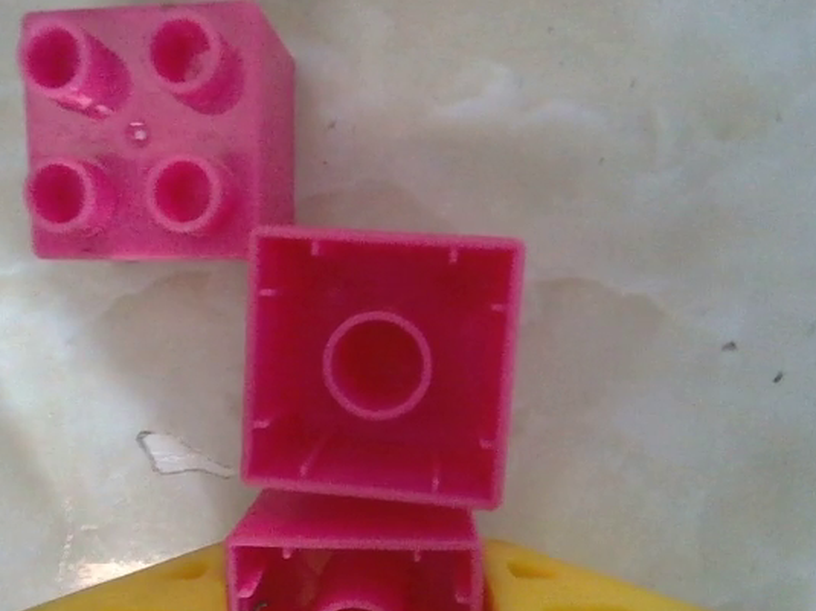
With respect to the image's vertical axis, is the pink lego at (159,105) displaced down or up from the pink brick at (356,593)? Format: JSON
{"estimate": "up"}
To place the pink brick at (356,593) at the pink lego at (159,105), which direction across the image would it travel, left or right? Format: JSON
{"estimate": "left"}
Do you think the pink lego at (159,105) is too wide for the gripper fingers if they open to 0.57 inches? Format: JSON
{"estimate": true}
